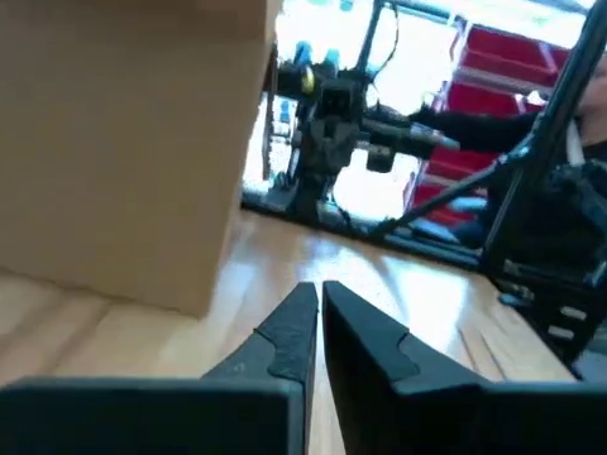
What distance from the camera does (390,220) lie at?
76.5 cm

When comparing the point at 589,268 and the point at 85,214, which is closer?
the point at 85,214

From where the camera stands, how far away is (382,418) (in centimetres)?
6.2

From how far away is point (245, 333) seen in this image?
1.226 feet

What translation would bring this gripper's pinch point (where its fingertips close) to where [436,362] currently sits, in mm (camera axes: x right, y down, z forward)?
(17, 1, -44)

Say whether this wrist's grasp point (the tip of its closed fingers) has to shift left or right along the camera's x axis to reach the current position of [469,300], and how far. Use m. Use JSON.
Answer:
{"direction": "right", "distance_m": 0.229}

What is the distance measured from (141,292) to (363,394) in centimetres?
34.4

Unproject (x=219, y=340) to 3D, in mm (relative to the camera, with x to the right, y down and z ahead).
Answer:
(-74, 99, 354)

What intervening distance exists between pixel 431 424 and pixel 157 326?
34.3 cm

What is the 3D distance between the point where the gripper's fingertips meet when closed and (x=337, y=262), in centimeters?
49.0

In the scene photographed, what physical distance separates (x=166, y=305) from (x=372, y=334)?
33.7 cm

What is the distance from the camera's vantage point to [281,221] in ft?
2.313

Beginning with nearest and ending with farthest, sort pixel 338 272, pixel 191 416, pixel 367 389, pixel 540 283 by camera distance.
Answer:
pixel 191 416 → pixel 367 389 → pixel 338 272 → pixel 540 283

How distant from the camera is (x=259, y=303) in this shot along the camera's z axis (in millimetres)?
429

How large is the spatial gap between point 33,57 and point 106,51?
6.2cm

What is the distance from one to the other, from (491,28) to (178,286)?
9.745 feet

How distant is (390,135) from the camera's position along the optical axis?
0.584m

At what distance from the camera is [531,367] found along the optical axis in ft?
1.489

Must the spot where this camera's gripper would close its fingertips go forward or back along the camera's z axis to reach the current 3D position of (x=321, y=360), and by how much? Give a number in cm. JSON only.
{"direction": "back", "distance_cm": 2.4}

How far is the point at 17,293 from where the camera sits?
1.122 ft

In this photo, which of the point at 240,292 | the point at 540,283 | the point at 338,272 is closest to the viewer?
the point at 240,292

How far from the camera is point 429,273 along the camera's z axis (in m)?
0.655

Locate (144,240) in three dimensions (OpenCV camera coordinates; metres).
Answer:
(-0.142, 0.012, 0.357)

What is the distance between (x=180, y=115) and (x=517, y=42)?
9.865 feet

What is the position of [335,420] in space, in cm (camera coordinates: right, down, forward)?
(2.4, 14.4, 30.5)

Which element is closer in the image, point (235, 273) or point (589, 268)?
point (235, 273)
